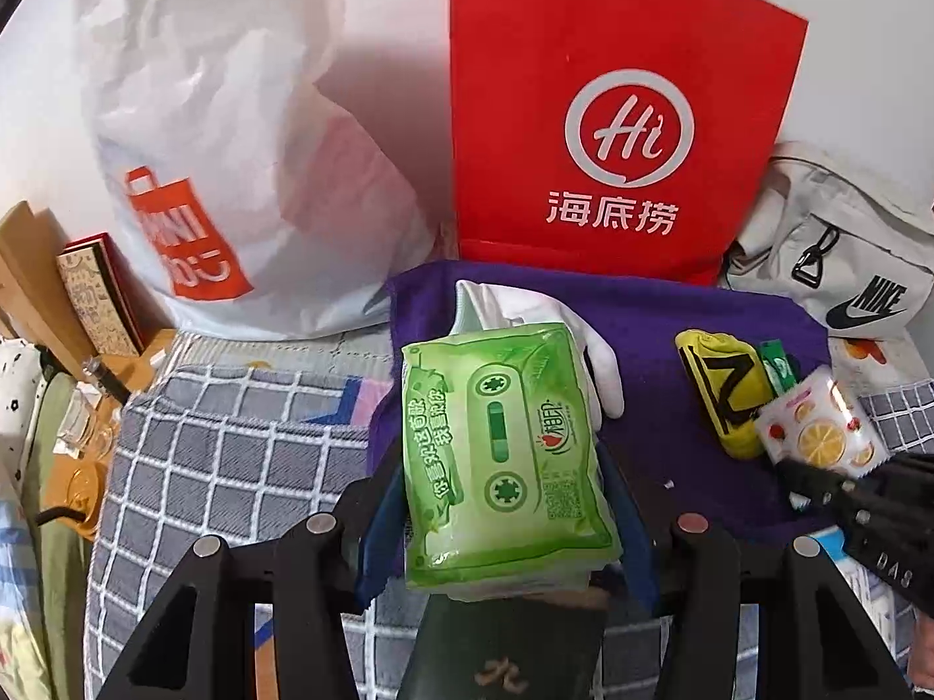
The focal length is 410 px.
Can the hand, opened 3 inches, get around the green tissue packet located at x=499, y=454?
Yes.

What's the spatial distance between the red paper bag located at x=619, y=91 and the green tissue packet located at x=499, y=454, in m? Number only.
0.218

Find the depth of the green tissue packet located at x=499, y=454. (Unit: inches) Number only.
3.8

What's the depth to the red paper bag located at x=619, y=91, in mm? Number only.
201

